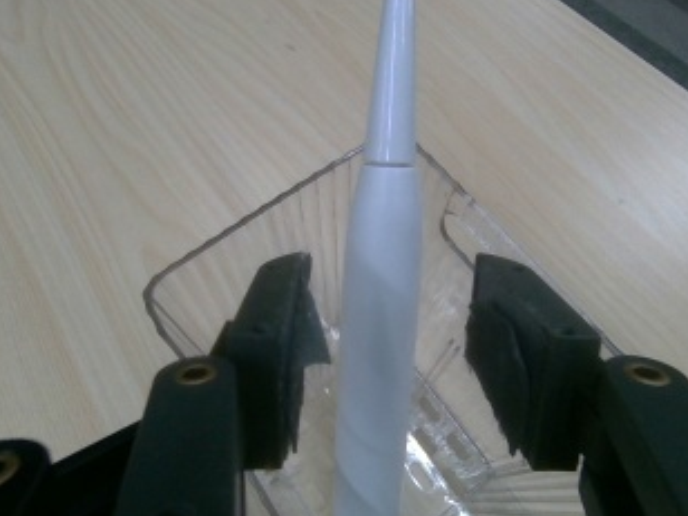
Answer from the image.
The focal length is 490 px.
Calculate the distance from the point at [235, 374] to the point at [590, 39].
A. 39.2 cm
B. 141.6 cm
C. 60.1 cm
D. 92.3 cm
Answer: A.
Tell me how far into the scene the point at [235, 374] sits, measured from the camera.
A. 14.9 cm
B. 7.0 cm
Answer: B.
What is the distance between the point at [396, 68] and the point at [499, 39], measured point to point?
A. 53.5 cm
B. 26.6 cm
Answer: B.
